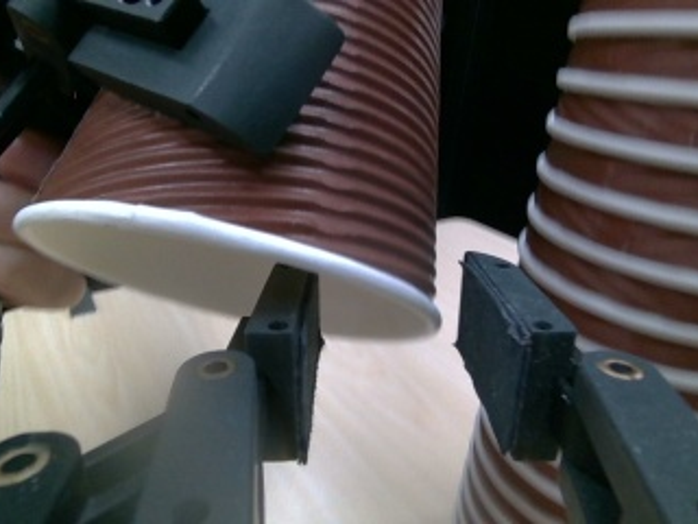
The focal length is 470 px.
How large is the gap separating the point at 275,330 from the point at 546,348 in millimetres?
44

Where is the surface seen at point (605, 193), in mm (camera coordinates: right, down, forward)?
(75, -20, 137)

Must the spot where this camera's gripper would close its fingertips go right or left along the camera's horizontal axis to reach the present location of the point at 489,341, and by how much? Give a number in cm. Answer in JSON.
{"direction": "right", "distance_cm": 1.8}

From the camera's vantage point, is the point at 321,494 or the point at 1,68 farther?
the point at 321,494

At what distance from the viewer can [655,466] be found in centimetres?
5.4

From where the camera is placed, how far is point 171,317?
17.02 inches

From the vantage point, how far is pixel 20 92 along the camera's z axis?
0.108 metres

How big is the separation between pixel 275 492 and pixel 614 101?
10.03 inches

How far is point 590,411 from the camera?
0.069 meters

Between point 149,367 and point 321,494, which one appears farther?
point 149,367

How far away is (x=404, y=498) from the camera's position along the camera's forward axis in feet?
0.903

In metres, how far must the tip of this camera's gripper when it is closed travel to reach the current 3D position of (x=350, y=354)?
0.299

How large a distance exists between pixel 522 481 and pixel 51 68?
0.191 meters

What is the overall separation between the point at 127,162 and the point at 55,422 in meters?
0.284

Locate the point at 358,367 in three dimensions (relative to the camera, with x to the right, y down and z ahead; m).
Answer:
(0.008, 0.086, 0.387)

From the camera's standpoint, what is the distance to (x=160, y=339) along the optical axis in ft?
1.316

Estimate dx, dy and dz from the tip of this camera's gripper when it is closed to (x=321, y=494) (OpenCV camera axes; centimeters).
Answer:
(-2.5, 12.6, 16.1)

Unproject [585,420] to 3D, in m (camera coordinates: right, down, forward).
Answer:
(0.036, 0.024, 0.071)

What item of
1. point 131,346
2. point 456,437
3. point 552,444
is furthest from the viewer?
point 131,346

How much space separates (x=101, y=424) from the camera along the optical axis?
30.9 cm

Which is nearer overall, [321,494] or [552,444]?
[552,444]

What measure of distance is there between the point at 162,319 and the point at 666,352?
391 millimetres

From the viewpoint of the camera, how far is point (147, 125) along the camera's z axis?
9.9 centimetres

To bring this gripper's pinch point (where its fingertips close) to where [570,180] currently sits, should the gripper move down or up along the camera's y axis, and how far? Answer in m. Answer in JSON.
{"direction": "up", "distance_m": 0.034}

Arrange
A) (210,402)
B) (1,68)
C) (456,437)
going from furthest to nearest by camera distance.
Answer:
(456,437) → (1,68) → (210,402)

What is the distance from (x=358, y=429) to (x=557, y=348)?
0.268 m

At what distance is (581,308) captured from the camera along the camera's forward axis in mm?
147
